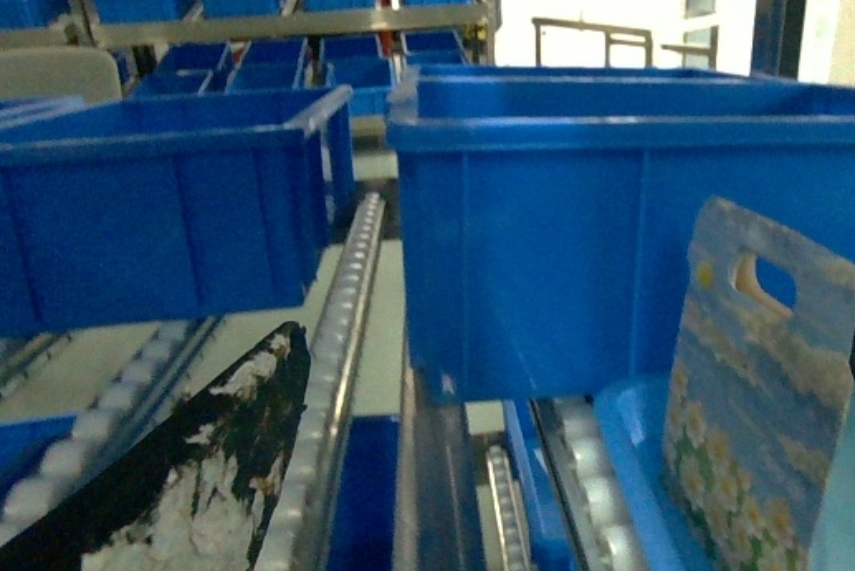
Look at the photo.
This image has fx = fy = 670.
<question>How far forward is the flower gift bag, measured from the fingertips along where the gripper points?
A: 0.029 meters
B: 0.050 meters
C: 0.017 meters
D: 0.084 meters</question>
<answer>D: 0.084 meters</answer>
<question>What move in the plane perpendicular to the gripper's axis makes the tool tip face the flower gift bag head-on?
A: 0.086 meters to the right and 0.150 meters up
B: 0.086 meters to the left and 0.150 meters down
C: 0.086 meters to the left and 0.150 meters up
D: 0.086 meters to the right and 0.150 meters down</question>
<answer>D: 0.086 meters to the right and 0.150 meters down</answer>
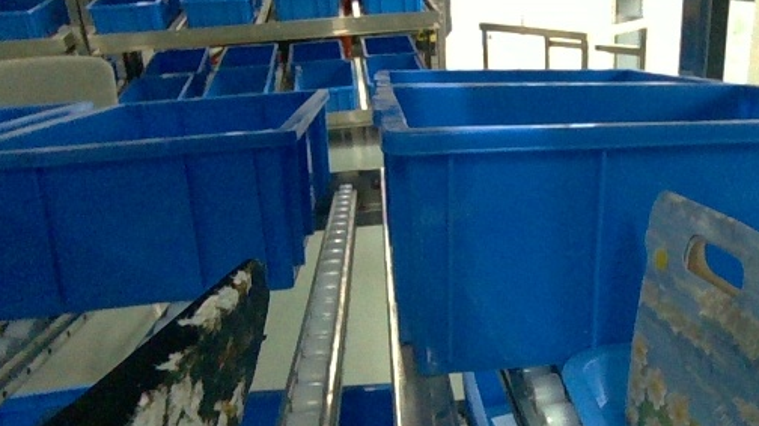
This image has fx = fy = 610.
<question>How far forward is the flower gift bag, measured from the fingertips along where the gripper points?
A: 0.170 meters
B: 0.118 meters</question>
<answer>B: 0.118 meters</answer>
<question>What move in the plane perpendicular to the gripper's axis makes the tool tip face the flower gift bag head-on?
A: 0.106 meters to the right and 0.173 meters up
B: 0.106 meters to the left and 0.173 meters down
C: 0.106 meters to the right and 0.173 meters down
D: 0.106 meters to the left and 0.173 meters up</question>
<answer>C: 0.106 meters to the right and 0.173 meters down</answer>
